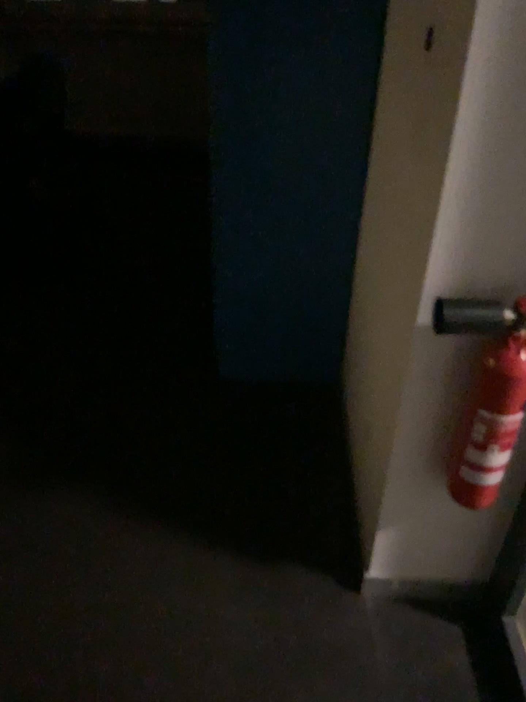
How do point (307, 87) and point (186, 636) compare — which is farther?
point (307, 87)

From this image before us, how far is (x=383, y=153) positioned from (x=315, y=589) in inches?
46.8

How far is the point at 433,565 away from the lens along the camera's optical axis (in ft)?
5.10

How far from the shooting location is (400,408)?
1.31 meters

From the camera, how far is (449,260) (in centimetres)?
109

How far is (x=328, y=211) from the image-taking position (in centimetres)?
201

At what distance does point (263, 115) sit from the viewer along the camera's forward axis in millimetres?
1845

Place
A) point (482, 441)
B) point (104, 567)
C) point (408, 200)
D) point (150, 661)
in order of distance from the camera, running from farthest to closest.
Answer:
point (104, 567)
point (150, 661)
point (408, 200)
point (482, 441)

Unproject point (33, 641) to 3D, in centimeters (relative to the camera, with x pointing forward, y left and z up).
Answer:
(147, 56, -73)

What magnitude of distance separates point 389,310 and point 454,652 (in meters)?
0.86

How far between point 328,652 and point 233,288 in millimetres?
1228

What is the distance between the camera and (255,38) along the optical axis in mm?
1726

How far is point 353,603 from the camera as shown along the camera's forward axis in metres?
1.58

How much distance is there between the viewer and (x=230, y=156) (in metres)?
1.92

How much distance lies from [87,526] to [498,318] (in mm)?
1306

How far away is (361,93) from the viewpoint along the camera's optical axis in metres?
1.80

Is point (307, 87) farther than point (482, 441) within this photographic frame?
Yes

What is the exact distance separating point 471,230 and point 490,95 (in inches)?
8.8

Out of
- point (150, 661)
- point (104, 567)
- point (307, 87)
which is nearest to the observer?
point (150, 661)

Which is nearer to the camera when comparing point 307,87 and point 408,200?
point 408,200

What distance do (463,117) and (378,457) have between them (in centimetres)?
89

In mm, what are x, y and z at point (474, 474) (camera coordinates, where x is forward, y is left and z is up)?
(1232, -436, -269)

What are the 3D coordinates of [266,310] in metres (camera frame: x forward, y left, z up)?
(2.23, -0.01, 0.12)
